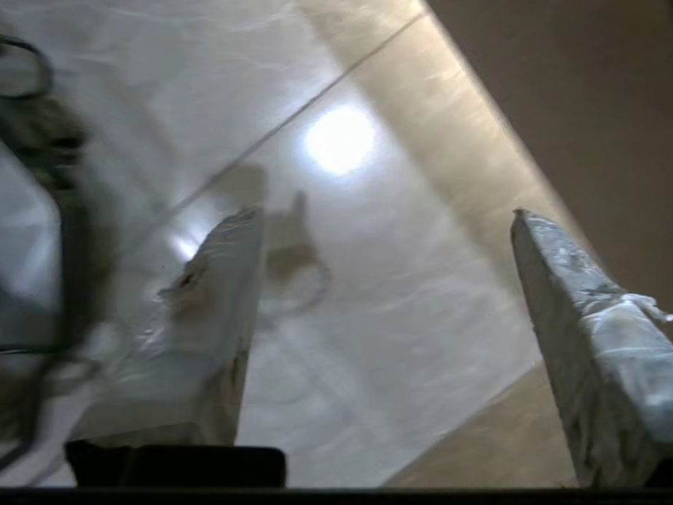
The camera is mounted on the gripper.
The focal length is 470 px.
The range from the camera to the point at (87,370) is seventy-three centimetres.
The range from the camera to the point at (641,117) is thirty-two centimetres.
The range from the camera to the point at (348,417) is seventy-seven centimetres.
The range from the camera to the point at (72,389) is seventy-two centimetres.
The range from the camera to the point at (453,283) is seventy-four centimetres.
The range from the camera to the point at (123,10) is sixty-three centimetres.
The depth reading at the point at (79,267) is forty-nine centimetres.
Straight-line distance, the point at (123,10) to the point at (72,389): fifty-five centimetres.
